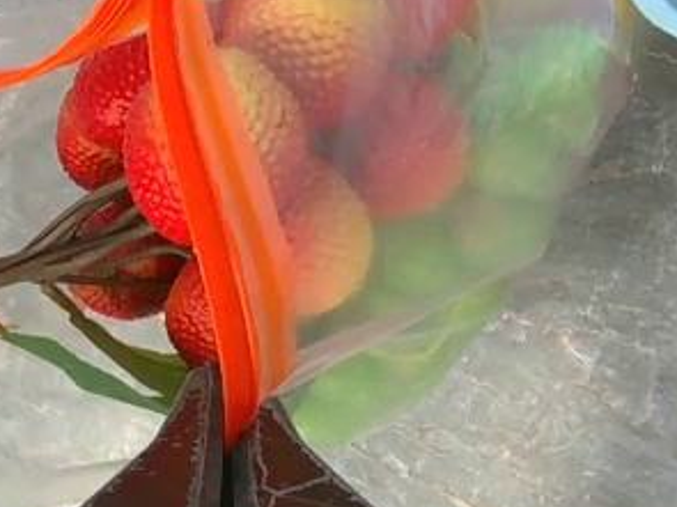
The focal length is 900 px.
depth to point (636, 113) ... 33.1cm
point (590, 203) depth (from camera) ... 34.3cm
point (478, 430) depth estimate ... 37.9cm
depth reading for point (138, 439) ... 43.1cm
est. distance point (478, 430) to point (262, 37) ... 25.1cm
